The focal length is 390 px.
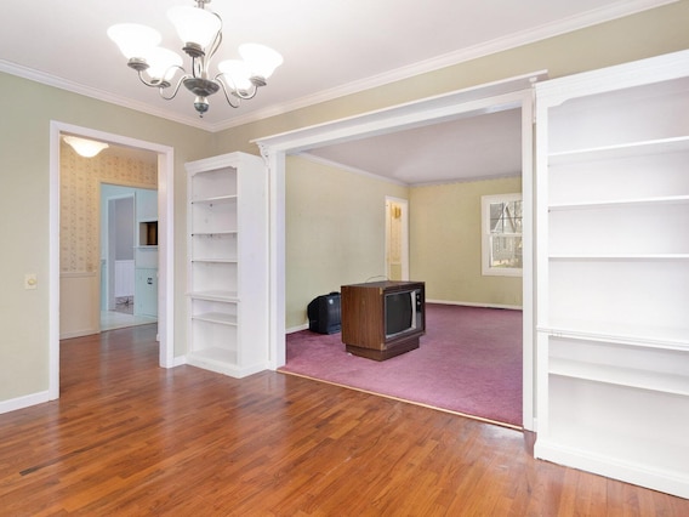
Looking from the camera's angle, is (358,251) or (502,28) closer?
(502,28)

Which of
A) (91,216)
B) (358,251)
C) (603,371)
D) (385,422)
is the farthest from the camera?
(358,251)

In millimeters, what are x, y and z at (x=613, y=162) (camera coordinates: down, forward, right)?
(-570, 2327, 1586)

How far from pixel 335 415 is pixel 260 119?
3.02m

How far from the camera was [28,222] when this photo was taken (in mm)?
3114

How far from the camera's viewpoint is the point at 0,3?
223 centimetres

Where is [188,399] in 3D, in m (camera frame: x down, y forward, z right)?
(1.16, 3.18, -1.28)

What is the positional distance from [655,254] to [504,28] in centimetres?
167

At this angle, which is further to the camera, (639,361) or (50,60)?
(50,60)

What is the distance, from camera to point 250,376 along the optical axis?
3758 millimetres

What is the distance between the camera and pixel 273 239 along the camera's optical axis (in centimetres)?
400

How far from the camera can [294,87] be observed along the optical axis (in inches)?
136

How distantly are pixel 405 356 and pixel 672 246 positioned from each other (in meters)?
2.74

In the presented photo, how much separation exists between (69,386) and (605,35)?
4921 millimetres

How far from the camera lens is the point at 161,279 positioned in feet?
13.6

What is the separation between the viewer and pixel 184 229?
426cm

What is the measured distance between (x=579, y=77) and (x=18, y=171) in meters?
3.97

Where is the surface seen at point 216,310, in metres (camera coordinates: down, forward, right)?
(0.59, 4.43, -1.46)

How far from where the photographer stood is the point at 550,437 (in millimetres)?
2293

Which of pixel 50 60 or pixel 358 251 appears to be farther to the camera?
pixel 358 251

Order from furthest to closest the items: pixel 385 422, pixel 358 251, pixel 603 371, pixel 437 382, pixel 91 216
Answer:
pixel 358 251 > pixel 91 216 > pixel 437 382 > pixel 385 422 > pixel 603 371

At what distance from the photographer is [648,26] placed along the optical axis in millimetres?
2283

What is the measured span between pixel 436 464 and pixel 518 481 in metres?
0.43
